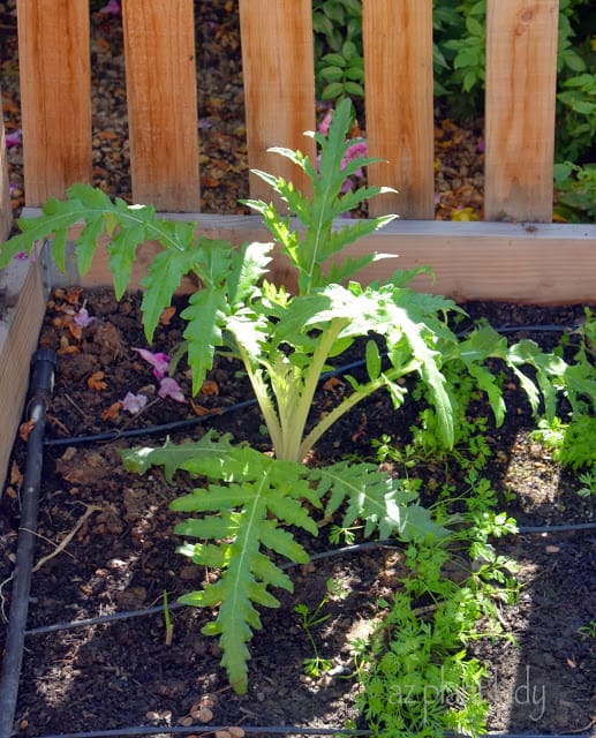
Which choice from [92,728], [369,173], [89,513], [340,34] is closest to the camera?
[92,728]

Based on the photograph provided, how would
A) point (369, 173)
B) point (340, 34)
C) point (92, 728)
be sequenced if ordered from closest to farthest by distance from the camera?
point (92, 728) → point (369, 173) → point (340, 34)

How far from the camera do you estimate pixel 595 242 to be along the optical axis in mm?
3600

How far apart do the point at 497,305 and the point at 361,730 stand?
166cm

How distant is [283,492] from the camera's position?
276 cm

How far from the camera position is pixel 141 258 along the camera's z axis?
11.8 feet

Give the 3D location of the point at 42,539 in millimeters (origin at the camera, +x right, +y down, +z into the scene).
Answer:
(-691, 459, 2959)

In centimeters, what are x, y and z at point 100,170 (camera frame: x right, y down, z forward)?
(-73, -74, 408)

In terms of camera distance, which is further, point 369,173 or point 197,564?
point 369,173

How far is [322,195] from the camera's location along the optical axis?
3.04 meters

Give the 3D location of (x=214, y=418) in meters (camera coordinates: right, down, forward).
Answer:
(-0.25, 0.15, 3.35)

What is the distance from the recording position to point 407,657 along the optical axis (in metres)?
2.62

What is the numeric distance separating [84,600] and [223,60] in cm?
252

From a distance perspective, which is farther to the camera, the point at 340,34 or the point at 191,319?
the point at 340,34

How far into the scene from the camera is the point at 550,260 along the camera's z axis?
3641mm

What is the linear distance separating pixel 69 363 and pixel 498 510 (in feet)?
4.52

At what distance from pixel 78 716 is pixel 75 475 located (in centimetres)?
75

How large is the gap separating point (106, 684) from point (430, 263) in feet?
5.71

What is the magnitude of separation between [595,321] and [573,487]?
1.98ft

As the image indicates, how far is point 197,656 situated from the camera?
8.87 feet

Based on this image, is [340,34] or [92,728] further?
[340,34]

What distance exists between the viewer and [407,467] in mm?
3182

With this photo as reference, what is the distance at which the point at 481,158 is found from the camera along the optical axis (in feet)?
14.0
